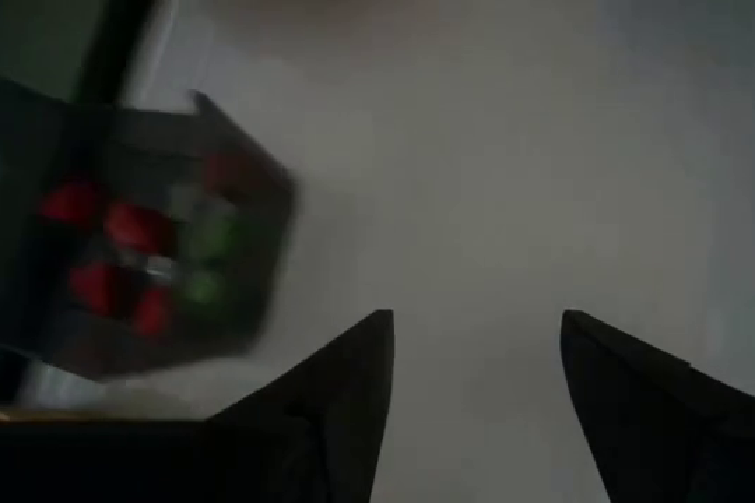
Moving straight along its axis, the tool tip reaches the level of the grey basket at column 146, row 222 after 0.182 m.
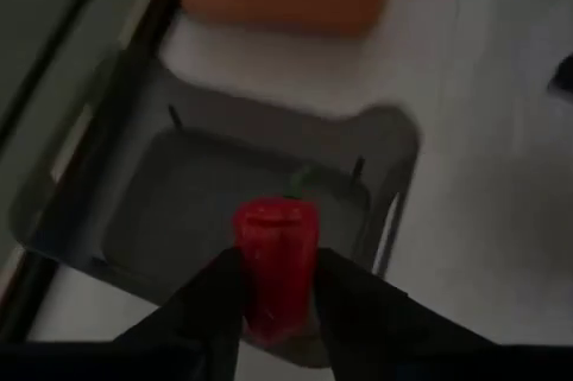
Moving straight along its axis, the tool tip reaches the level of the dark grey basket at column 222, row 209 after 0.175 m.
